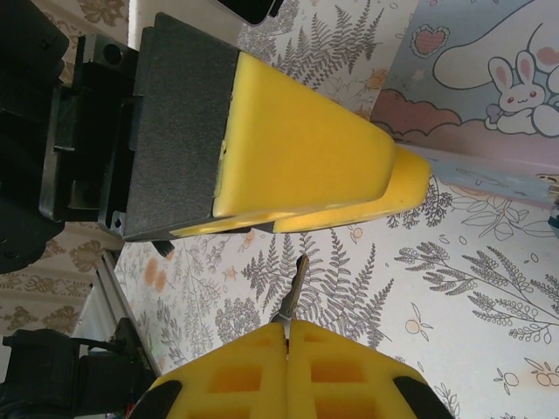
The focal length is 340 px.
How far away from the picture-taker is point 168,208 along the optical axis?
0.261ft

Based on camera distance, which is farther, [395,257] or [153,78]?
[395,257]

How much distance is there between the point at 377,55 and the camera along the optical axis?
0.281 meters

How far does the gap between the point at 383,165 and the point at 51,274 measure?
2.353 feet

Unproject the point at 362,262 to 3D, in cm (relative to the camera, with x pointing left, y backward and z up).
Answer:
(-5.6, -23.6, -3.7)

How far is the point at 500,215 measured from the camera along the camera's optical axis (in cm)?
18.2

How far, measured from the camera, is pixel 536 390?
15.2 cm

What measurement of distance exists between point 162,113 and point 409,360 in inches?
7.44

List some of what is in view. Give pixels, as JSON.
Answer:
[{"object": "thin brownish-grey metal key", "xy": [294, 296]}]

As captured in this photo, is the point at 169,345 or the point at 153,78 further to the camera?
the point at 169,345

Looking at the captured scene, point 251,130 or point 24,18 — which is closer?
point 251,130

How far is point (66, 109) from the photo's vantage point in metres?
0.099

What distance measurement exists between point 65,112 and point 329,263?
0.199 m

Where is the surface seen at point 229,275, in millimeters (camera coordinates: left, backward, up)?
(53, -344, -67)

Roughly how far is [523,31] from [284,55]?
29.3 centimetres

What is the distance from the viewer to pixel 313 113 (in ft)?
0.232

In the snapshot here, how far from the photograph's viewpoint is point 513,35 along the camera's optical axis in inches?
5.06

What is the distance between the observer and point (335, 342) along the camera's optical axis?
0.077 meters
